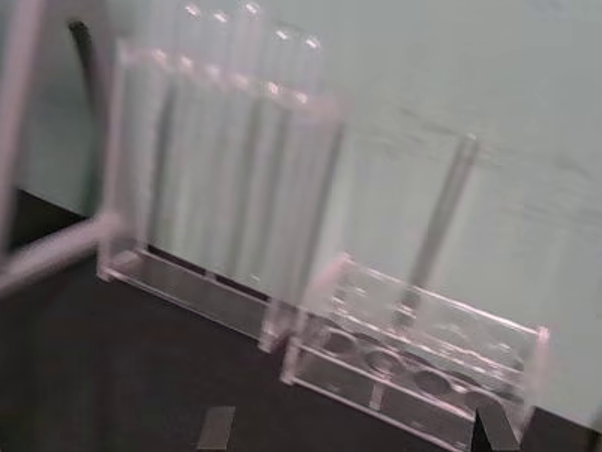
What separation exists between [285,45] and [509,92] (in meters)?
0.159

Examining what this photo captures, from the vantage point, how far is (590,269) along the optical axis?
1.276 ft

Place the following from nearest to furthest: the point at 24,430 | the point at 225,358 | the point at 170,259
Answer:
the point at 24,430
the point at 225,358
the point at 170,259

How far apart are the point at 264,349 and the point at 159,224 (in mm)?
165

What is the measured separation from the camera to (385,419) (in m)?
0.387

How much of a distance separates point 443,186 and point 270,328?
6.26 inches

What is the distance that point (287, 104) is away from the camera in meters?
0.396

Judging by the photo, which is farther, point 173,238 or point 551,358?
point 173,238

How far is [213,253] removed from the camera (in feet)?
1.695

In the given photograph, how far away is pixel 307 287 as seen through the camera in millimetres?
492

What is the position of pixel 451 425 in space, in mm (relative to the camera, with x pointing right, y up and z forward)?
(101, -134, 389)

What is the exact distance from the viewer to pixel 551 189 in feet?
1.263

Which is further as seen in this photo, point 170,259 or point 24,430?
point 170,259

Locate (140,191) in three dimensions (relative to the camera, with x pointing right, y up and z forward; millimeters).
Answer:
(-128, 27, 479)

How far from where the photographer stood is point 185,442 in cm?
33.8

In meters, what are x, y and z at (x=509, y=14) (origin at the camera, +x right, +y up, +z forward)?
(0.131, 0.132, 0.365)

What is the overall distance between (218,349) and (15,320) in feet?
0.453

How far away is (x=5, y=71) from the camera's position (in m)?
0.392

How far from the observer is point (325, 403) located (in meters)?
0.391

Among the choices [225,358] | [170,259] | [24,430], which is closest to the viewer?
[24,430]

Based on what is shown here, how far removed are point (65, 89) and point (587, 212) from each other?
17.37 inches

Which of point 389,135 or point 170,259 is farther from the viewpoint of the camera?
point 170,259

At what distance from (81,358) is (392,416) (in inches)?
8.15
